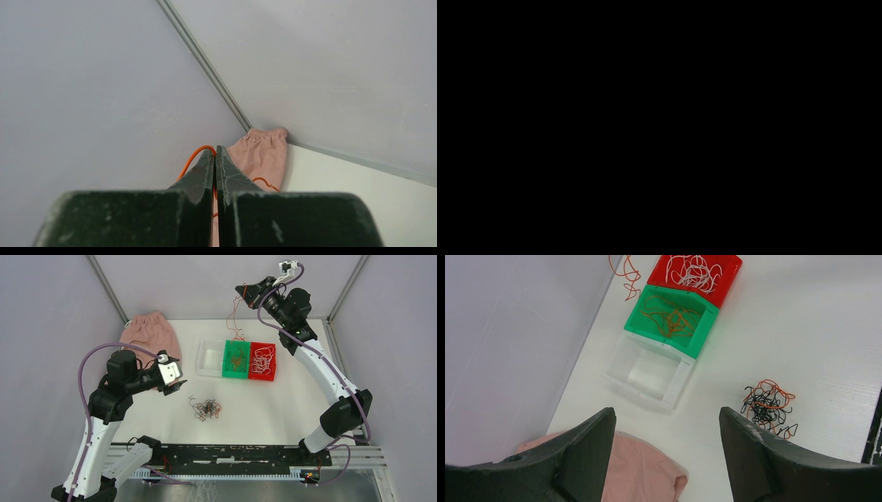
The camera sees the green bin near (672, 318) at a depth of 57.5cm.
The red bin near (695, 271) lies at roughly 55.4cm from the camera.
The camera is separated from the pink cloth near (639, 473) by 49.8cm.
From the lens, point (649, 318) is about 58.2cm away.
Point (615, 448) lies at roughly 51.9cm from the camera.
